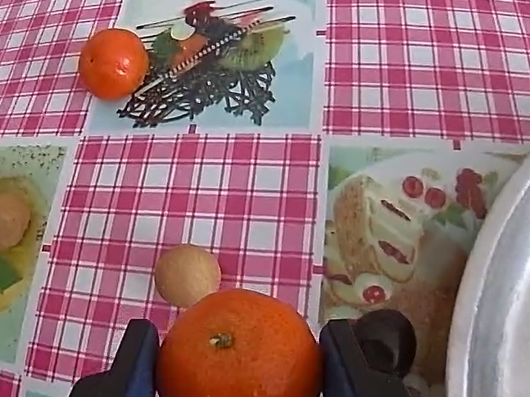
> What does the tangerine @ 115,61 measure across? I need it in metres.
Around 0.037 m, I'd say.
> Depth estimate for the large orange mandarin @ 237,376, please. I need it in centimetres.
It's 10.4 cm away.
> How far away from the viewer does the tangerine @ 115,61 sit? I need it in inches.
9.3 in or so.
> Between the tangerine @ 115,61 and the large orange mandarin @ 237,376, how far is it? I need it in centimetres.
About 18.0 cm apart.
